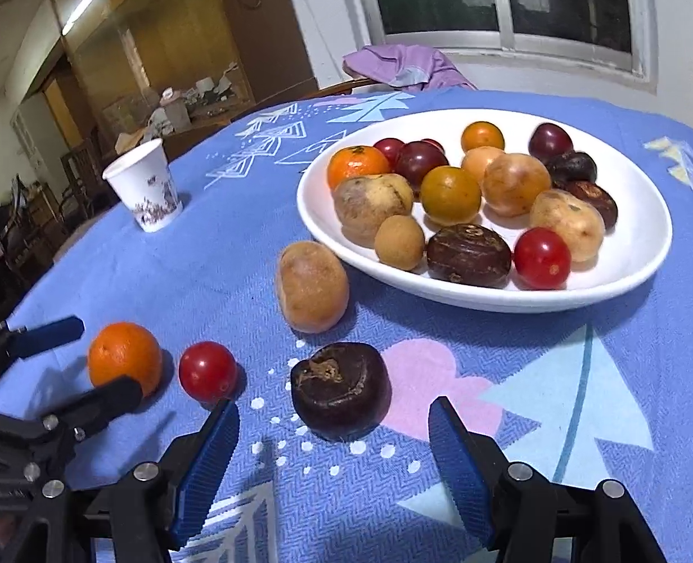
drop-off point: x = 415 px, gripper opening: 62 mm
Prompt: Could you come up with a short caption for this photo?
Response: A robot gripper reaches toward assorted fruit and vegetables on a blue patterned tablecloth.

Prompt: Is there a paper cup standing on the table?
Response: Yes, there is.

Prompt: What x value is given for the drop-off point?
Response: 415 px

Prompt: How far apart are the dark brown fruit located at x=340, y=390 and the tomato located at x=208, y=371 in real space, point to point, in centimetres? Roughly is fine. Format: JSON
Response: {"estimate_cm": 6}

Prompt: At what distance from the camera does the tan fruit located at x=312, y=287 appear, in centimetres? Roughly is fine. Format: JSON
Response: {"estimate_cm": 15}

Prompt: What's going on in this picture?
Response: Black gripper fingers are near a few loose round fruits and vegetables on a blue tablecloth, with a white dish full of more produce behind them.

